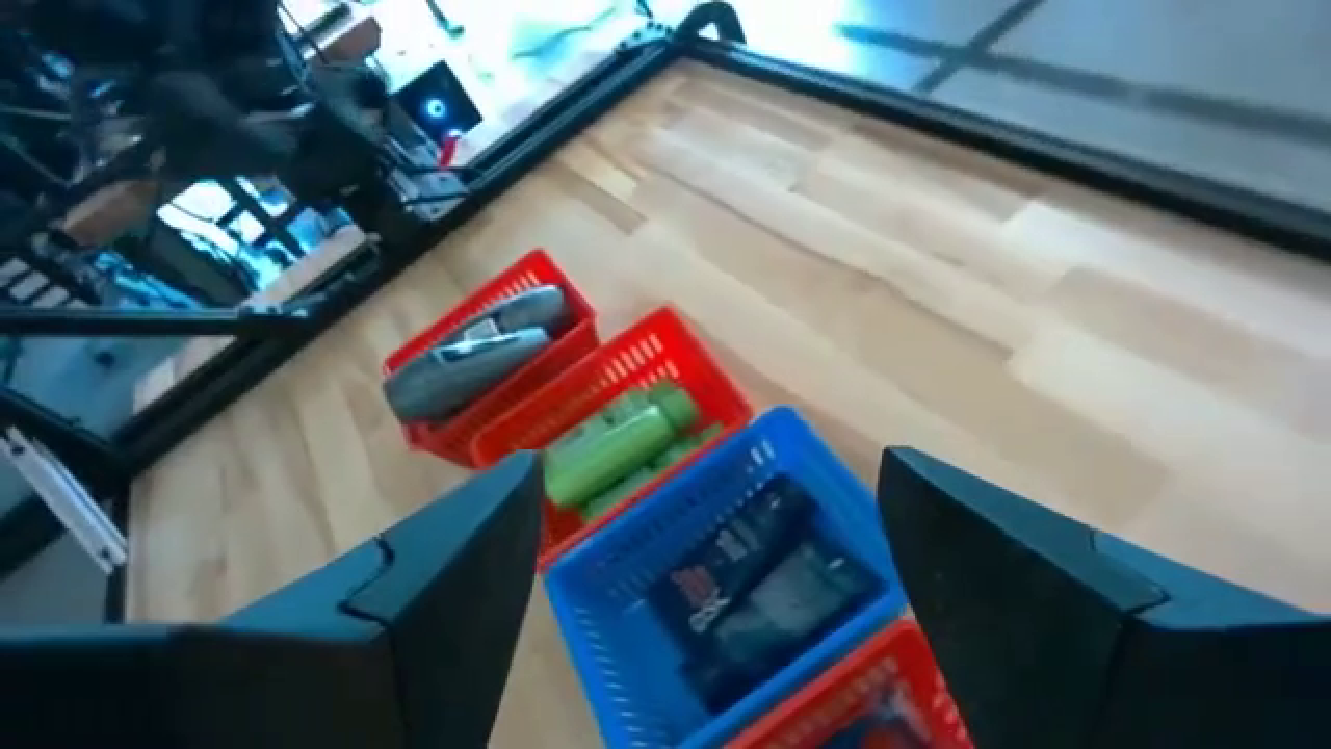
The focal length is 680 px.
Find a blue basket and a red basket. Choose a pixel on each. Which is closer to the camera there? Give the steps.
Blue basket: at (627, 654), depth ≈ 35.5 cm
Red basket: at (446, 437), depth ≈ 43.7 cm
Comparison: 35.5 < 43.7
Closer to the camera: blue basket
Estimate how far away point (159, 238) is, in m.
1.48
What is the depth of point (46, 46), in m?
0.35
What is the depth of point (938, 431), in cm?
36.9
